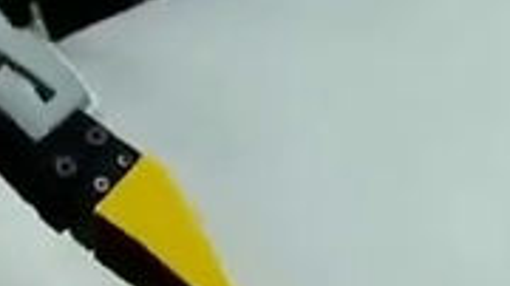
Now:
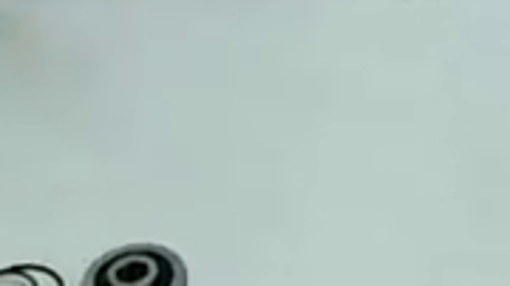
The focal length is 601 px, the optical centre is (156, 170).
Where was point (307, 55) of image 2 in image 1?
[497, 133]
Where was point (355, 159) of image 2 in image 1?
out of view
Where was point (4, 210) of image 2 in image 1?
out of view
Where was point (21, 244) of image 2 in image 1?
out of view
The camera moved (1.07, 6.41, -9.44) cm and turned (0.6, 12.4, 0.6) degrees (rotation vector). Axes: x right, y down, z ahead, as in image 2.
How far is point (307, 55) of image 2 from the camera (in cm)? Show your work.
Same point in image 1: (497, 133)
Lens distortion: too large to triangulate
Estimated depth ≈ 41.6 cm
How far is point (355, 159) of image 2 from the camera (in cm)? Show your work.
Same point in image 1: out of view, so can't triangulate
Estimated depth ≈ 30.2 cm
